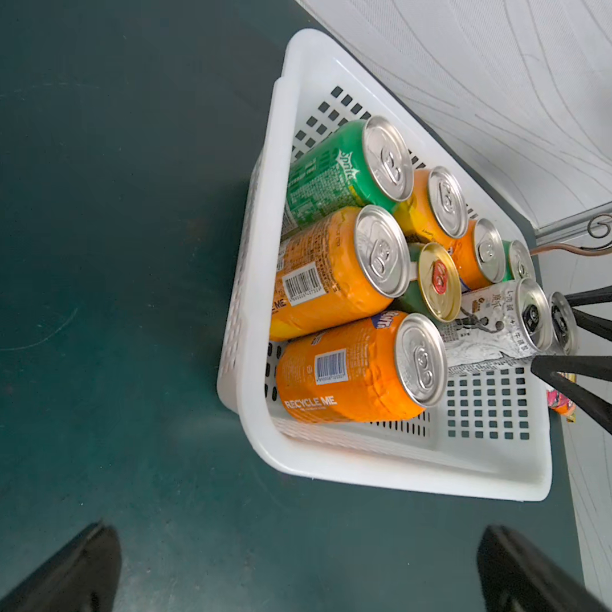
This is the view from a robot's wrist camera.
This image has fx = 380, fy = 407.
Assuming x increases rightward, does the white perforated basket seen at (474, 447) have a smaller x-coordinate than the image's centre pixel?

no

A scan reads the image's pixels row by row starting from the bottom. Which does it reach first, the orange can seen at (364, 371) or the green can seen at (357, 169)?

the orange can

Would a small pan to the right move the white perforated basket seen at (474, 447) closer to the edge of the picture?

no

